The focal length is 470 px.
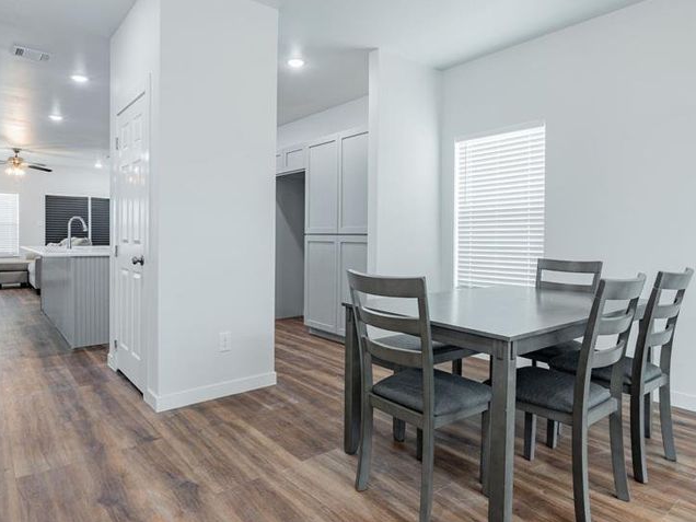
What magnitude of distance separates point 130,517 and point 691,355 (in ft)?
11.0

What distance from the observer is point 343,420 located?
9.38 feet

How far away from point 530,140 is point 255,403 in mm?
3029

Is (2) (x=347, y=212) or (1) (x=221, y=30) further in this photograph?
(2) (x=347, y=212)

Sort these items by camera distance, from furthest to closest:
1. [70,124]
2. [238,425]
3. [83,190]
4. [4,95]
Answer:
[83,190], [70,124], [4,95], [238,425]

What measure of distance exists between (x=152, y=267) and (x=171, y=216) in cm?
35

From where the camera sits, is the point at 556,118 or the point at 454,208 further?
the point at 454,208

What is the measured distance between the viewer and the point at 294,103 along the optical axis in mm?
5558

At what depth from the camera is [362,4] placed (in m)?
3.28

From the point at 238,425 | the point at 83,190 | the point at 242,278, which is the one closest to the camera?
the point at 238,425

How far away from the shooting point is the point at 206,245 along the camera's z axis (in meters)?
3.08

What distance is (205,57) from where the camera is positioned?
9.85 ft

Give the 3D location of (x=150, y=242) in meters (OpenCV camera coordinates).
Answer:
(-1.27, -0.12, 2.95)

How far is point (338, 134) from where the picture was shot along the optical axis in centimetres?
492

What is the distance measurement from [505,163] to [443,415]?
2.92 m

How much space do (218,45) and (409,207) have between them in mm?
2152

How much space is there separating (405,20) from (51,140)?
6.99 m

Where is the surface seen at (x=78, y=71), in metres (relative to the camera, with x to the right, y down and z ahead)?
(-2.77, -1.95, 4.60)

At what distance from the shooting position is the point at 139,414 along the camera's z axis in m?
2.88

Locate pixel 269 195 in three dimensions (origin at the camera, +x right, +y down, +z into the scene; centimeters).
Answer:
(-58, -49, 340)

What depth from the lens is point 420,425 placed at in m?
1.82

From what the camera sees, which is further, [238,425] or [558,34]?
[558,34]

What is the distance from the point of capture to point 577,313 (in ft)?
7.16
